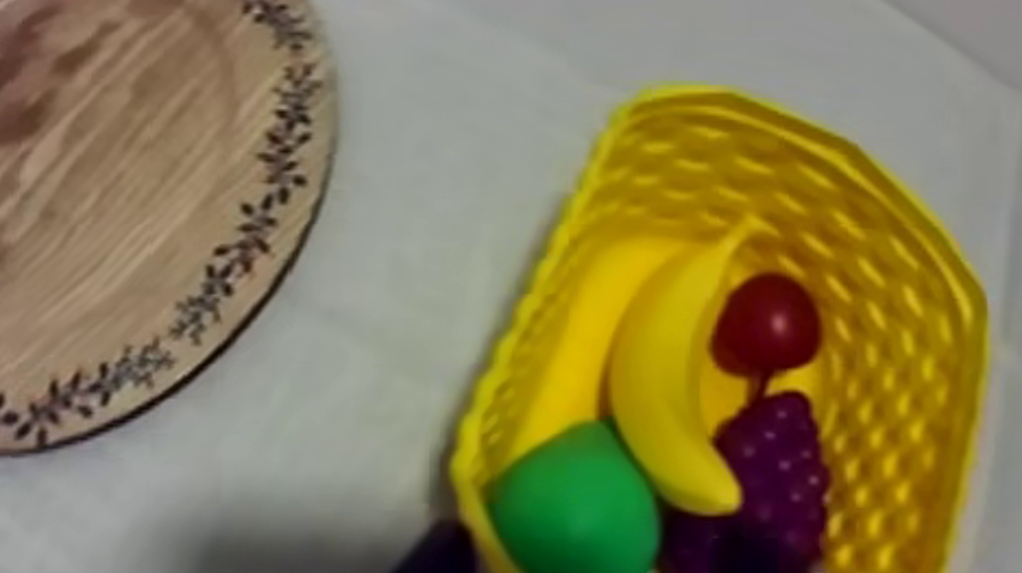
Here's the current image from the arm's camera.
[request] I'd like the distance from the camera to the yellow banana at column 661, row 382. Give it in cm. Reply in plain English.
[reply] The camera sees the yellow banana at column 661, row 382 at a depth of 33.2 centimetres.
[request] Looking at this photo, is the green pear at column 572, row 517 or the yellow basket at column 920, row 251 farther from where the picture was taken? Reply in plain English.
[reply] Ranking the green pear at column 572, row 517 and the yellow basket at column 920, row 251 by depth, the farther comes out as the yellow basket.
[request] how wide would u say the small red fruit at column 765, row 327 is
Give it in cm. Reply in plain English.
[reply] The real-world width of the small red fruit at column 765, row 327 is close to 5.1 centimetres.
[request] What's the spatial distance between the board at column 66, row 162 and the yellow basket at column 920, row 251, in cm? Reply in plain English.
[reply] The Euclidean distance from the board at column 66, row 162 to the yellow basket at column 920, row 251 measures 38.3 centimetres.
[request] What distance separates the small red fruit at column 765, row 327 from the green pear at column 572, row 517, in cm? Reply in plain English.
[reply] The vector from the small red fruit at column 765, row 327 to the green pear at column 572, row 517 has a length of 12.8 centimetres.
